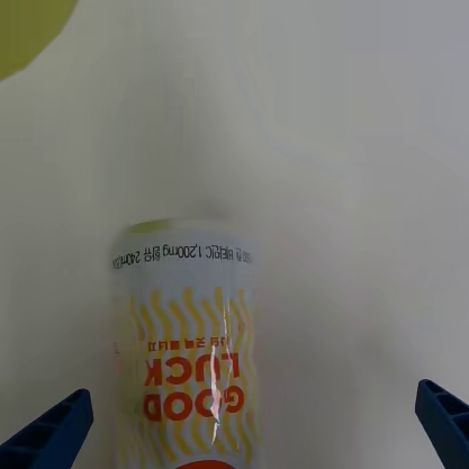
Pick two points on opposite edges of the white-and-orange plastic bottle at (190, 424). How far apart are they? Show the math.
Physical size ≈ 4.5 cm
Edge pixels: (117, 426), (256, 424)
Apparent size = sqrt((256 - 117)^2 + (426 - 424)^2) = 139 px
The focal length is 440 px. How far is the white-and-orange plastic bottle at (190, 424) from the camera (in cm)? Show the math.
Distance from the camera = focal length * physical size / apparent size = 440 * 4.5 / 139 = 14.2 cm
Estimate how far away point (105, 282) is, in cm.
18.8
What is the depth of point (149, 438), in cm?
13.0
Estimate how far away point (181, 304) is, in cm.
13.6
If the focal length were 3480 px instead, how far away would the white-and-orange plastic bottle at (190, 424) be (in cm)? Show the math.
Distance from the camera = focal length * physical size / apparent size = 3480 * 4.5 / 139 = 112.7 cm
